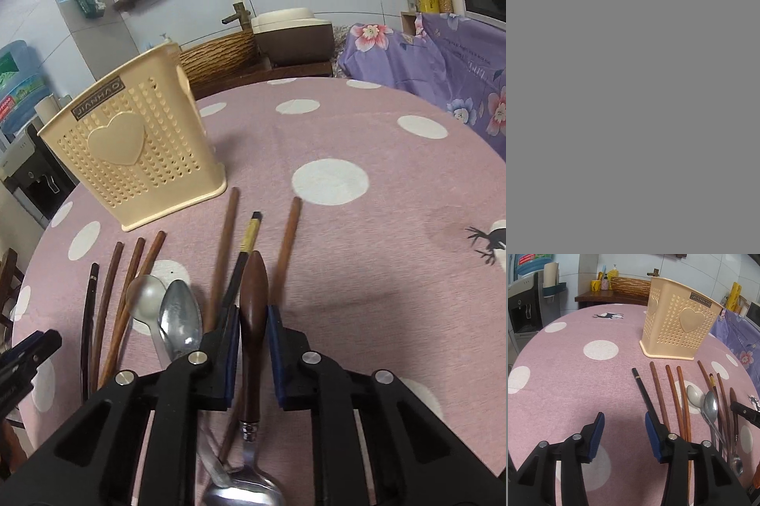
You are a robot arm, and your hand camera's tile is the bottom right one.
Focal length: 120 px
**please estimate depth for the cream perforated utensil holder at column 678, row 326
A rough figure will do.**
Depth: 7in.

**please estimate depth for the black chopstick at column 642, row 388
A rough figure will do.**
Depth: 7in.

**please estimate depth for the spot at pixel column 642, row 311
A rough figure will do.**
Depth: 18in.

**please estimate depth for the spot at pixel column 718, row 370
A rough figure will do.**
Depth: 11in.

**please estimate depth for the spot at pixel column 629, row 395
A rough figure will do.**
Depth: 7in.

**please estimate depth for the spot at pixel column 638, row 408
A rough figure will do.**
Depth: 6in.

